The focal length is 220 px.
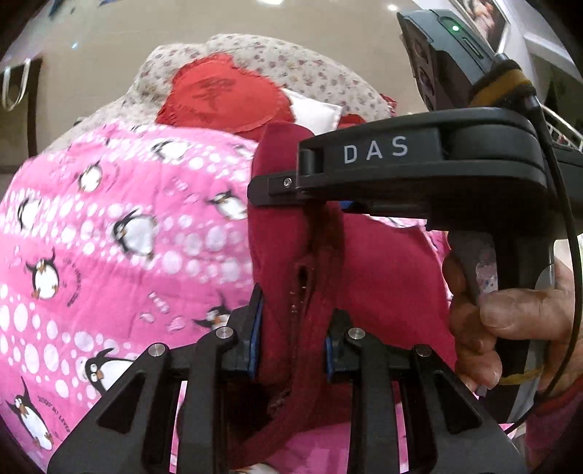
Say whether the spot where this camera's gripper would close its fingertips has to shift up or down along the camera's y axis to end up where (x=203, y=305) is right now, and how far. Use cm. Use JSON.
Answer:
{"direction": "down", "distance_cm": 2.9}

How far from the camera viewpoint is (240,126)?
1.852 feet

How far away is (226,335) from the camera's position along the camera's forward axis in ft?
0.247

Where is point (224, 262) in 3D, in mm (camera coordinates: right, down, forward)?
(-68, 25, 228)

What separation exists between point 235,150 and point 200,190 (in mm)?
123

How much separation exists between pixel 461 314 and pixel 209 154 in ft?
1.077

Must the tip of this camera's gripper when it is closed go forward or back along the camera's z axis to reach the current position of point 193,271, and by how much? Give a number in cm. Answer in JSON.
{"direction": "forward", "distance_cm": 7.9}

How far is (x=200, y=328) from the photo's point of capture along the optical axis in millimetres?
182

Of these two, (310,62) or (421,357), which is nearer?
(421,357)

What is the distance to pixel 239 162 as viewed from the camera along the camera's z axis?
316 millimetres

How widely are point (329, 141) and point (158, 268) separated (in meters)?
0.200

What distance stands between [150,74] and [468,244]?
955 millimetres

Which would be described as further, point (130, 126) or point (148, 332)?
point (130, 126)

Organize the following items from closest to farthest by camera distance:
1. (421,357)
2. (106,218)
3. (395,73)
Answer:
(421,357)
(106,218)
(395,73)

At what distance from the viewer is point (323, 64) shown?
721mm

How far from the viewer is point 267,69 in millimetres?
676

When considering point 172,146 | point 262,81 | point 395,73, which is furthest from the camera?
point 395,73

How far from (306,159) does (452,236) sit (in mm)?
74

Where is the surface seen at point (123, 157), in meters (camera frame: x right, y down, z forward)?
(-0.220, -0.107, 0.224)

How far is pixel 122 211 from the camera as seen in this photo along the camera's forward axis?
0.195 meters

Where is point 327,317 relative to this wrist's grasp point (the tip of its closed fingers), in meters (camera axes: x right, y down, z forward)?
(0.016, -0.003, -0.045)

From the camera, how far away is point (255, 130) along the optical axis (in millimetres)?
580

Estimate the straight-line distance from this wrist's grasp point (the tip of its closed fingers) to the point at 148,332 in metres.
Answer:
0.131

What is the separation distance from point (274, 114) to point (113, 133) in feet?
1.462

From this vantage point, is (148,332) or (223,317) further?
(223,317)

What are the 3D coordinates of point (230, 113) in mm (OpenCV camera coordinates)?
(-165, -352, 552)

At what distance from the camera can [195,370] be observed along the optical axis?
0.058 m
